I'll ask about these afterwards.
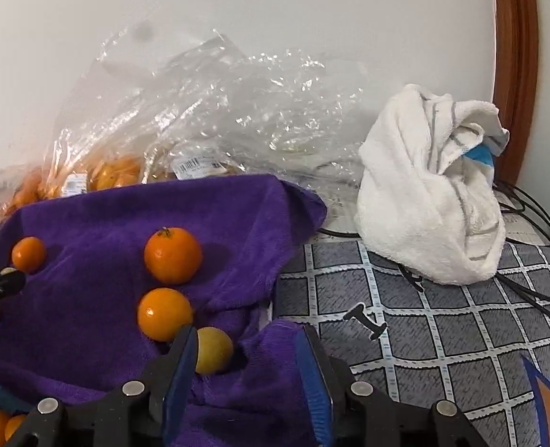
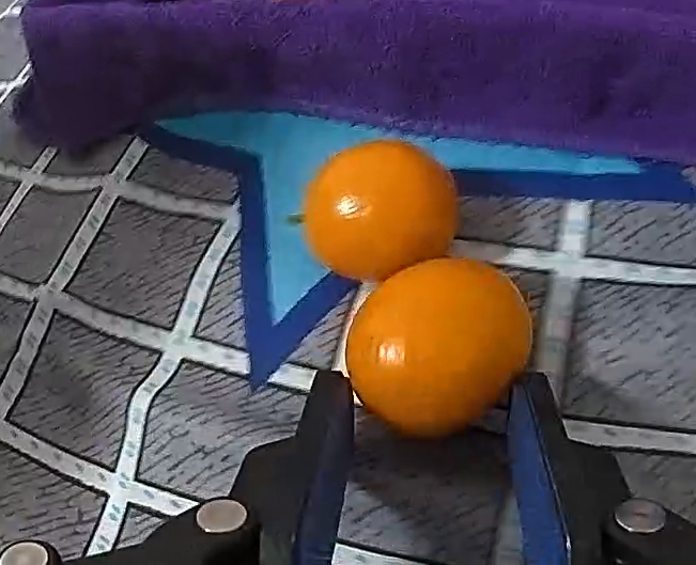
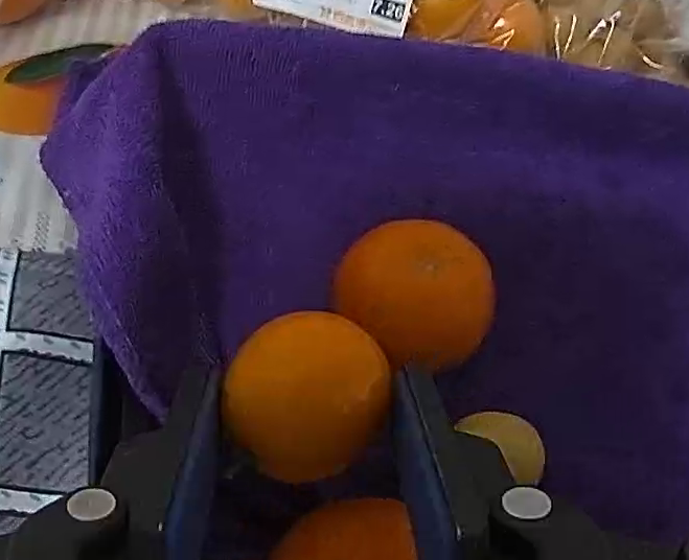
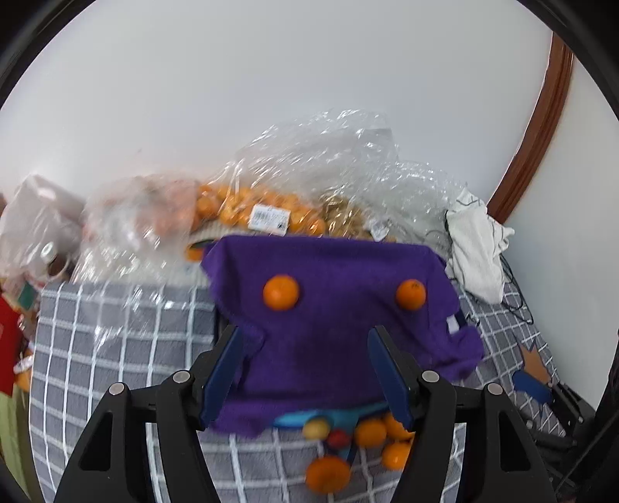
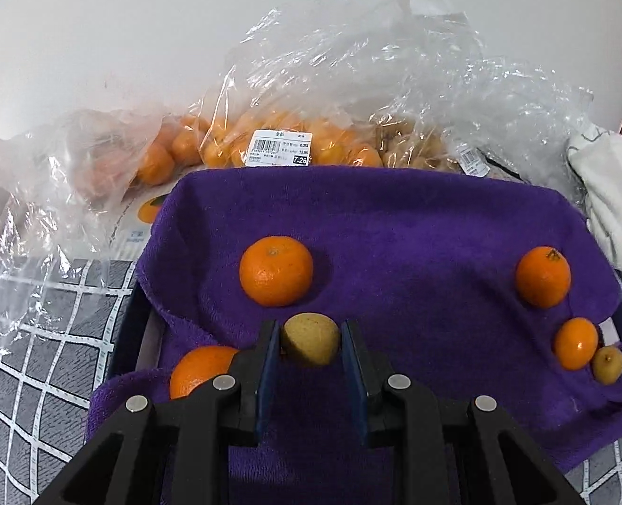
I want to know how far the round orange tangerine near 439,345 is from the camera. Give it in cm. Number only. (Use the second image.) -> 11.1
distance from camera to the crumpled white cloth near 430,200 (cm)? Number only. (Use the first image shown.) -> 17.2
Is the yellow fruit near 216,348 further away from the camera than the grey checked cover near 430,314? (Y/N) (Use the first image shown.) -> N
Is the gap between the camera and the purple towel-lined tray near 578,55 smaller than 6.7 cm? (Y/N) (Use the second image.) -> N
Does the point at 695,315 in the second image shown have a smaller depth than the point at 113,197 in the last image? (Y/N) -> Y
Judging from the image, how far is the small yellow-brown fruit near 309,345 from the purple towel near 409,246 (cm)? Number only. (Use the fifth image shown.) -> 10.8
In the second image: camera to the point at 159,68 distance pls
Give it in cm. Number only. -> 17.7
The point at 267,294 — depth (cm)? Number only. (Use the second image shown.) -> 15.5
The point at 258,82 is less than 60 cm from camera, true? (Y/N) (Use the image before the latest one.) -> Y
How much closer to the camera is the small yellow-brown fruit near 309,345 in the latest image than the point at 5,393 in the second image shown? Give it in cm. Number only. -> 4.0
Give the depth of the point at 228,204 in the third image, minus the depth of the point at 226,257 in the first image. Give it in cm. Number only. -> -5.4
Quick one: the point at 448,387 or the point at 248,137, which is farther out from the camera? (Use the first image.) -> point at 248,137
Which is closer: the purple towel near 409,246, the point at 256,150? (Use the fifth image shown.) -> purple towel near 409,246
